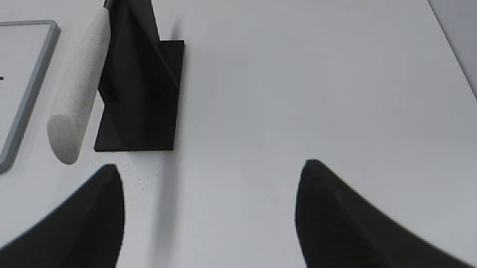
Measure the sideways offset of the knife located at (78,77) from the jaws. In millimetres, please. left 82 mm
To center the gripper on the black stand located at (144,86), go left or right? left
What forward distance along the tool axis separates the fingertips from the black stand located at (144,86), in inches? 11.0 in
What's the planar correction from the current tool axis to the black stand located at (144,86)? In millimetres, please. left 63 mm / down 72 mm
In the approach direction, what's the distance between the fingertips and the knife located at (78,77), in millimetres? 145 mm
